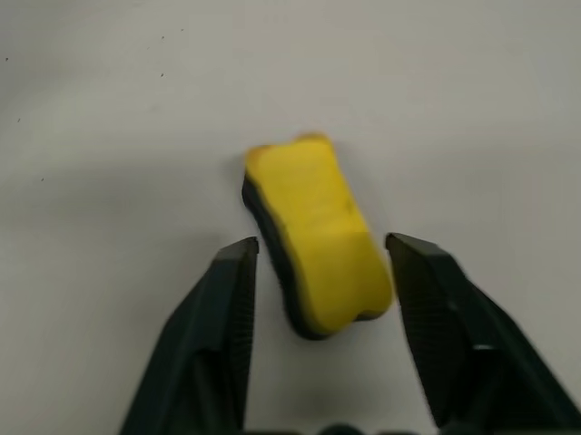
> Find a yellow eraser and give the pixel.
(313, 241)
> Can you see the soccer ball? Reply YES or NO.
NO.
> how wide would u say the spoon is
No spoon in this image.
